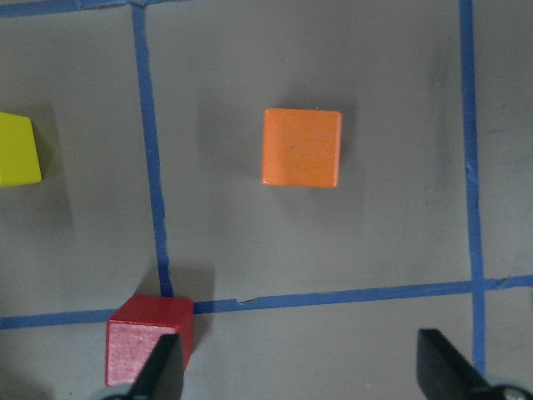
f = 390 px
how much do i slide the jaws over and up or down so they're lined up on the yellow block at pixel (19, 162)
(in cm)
left 18.7cm / up 7.3cm
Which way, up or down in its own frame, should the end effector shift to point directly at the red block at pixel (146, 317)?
down
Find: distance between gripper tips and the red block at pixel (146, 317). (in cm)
about 14.4cm
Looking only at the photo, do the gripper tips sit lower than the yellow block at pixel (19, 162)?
yes
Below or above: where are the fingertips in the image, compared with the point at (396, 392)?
above
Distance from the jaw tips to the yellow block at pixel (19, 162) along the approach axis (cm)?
about 11.5cm
